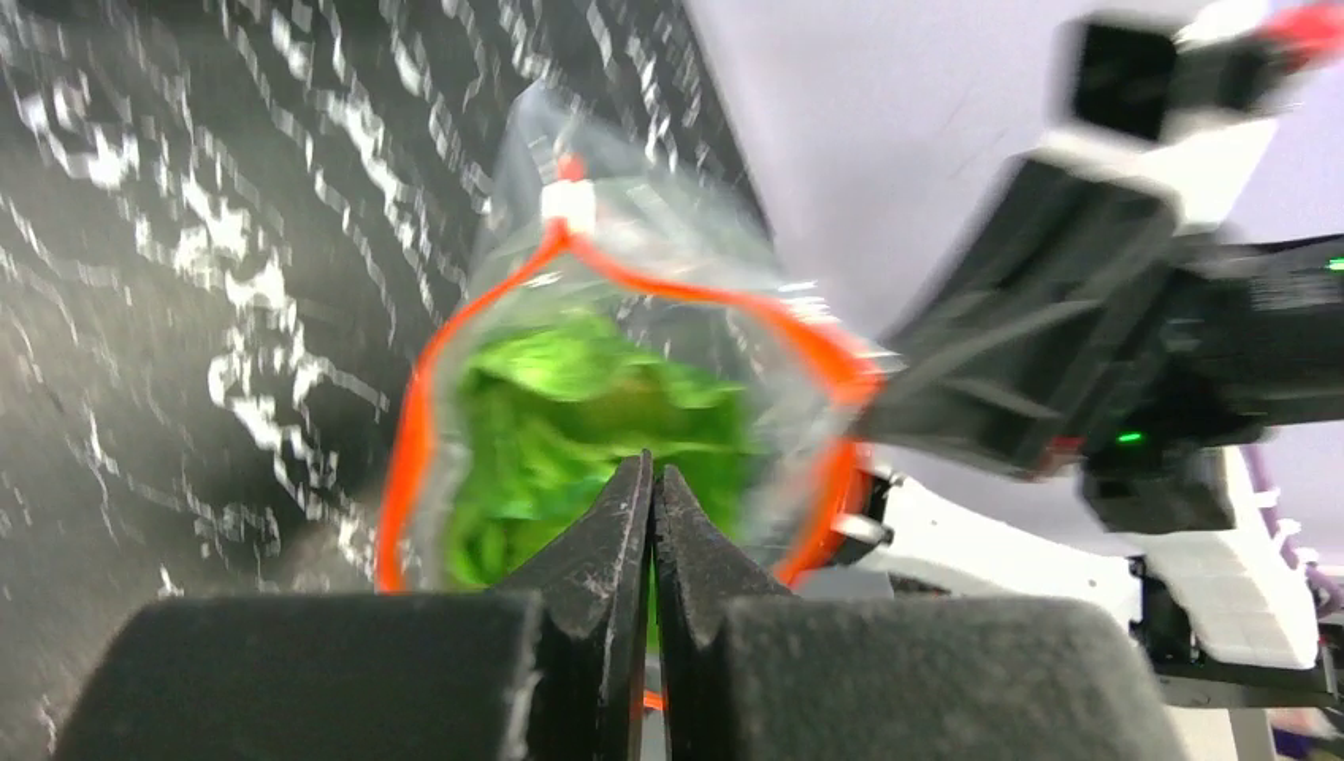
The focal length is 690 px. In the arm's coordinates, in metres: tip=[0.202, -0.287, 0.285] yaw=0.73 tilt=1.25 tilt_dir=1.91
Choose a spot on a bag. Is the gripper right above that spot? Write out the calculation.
Bag: pixel (595, 297)
Going straight down, the gripper lands at: (442, 486)
Gap right in the picture ≈ 0.029 m
Gap up in the picture ≈ 0.058 m
Picture right, in the arm's axes = (cos(yaw), sin(yaw)) = (cos(0.73), sin(0.73)) = (0.745, 0.667)
Picture up, in the arm's axes = (-sin(yaw), cos(yaw)) = (-0.667, 0.745)
Move = gap right × picture right + gap up × picture up = 0.029 × (0.745, 0.667) + 0.058 × (-0.667, 0.745) = (-0.017, 0.063) m
New position = tip + move = (0.202, -0.287) + (-0.017, 0.063) = (0.185, -0.224) m
Length of the move = √((-0.017)² + 0.063²) = 0.065 m
Lined up (within 0.02 m)? 0.065 ≥ 0.02, so no
